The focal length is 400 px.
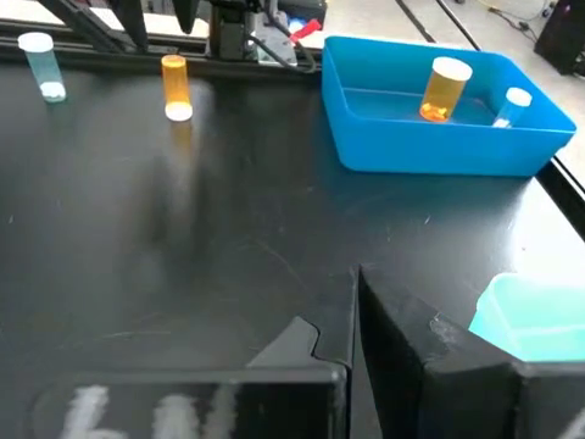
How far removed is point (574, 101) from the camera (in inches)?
99.60

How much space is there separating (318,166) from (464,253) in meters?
0.165

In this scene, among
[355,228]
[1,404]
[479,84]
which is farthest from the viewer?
[479,84]

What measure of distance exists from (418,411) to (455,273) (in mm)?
291

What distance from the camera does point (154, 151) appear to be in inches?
15.50

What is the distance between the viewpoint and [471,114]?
51.4 centimetres

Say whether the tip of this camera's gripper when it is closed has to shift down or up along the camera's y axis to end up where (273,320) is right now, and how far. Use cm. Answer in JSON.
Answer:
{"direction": "down", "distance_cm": 5.3}

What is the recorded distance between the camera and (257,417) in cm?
3.4

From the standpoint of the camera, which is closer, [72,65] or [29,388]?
[29,388]

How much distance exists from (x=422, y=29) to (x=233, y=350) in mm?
3410

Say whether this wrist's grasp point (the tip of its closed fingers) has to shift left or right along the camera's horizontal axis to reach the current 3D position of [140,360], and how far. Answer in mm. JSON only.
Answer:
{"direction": "left", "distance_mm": 113}

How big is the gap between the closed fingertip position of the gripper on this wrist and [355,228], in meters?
0.244

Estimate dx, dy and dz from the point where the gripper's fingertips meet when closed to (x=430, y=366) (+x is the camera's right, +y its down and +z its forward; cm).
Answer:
(0.1, 0.4, -5.2)

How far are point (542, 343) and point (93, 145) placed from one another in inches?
16.76

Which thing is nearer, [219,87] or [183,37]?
[219,87]

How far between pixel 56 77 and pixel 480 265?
46.0 cm

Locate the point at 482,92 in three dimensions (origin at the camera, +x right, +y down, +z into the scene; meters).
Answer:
(0.267, -0.180, 0.533)

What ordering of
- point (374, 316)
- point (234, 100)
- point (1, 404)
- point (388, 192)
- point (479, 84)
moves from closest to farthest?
point (374, 316) < point (1, 404) < point (388, 192) < point (234, 100) < point (479, 84)

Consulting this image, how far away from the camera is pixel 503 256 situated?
34.3 centimetres

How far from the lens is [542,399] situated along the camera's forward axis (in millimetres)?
32

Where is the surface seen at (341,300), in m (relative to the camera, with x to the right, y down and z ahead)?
(0.010, 0.017, 0.081)

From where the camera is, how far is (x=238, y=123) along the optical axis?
1.450ft

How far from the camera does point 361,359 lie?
0.266 meters

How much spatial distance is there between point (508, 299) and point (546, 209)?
7.71 inches

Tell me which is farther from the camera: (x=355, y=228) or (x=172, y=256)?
(x=355, y=228)

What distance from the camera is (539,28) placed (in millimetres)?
3425

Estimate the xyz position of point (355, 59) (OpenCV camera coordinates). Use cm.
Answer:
(7.9, -20.1, 48.7)
